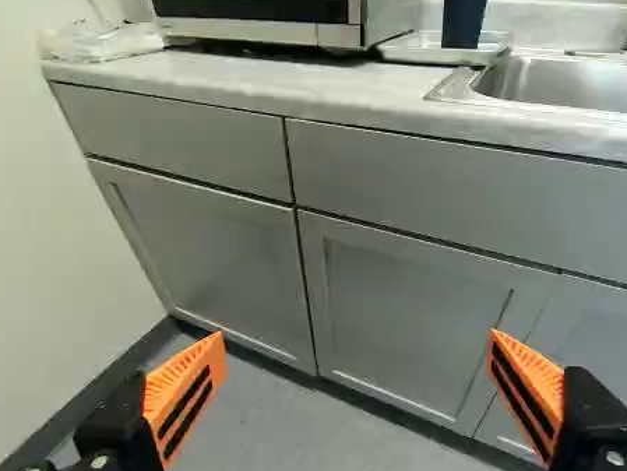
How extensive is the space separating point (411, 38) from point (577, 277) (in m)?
0.66

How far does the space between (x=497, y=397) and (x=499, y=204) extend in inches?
18.94

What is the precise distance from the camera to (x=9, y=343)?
891 millimetres

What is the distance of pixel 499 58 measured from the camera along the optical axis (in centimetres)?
61.8

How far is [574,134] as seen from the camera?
359 mm

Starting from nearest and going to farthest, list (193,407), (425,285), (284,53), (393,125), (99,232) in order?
(193,407), (393,125), (425,285), (284,53), (99,232)

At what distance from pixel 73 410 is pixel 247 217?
86.6 centimetres

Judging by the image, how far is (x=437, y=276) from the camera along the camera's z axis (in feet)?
1.86

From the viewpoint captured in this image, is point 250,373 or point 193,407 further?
point 250,373

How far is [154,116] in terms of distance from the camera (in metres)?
0.70

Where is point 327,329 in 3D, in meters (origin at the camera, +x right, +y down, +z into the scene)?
(0.036, 0.239, 0.830)

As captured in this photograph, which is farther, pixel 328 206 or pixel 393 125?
pixel 328 206

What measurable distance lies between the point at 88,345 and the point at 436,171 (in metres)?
1.13

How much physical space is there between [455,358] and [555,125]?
486 millimetres

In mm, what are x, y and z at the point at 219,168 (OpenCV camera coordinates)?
(-179, -128, 694)

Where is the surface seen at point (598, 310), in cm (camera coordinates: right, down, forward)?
(42.6, 11.2, 44.3)

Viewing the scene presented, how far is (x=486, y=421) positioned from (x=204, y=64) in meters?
1.00

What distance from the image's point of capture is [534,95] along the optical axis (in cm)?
73.4

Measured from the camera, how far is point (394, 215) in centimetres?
53.9

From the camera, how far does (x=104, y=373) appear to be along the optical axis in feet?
3.63

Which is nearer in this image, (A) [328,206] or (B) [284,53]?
(A) [328,206]

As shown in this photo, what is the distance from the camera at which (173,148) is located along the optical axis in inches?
28.86

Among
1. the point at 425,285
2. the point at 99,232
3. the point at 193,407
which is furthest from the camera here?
the point at 99,232
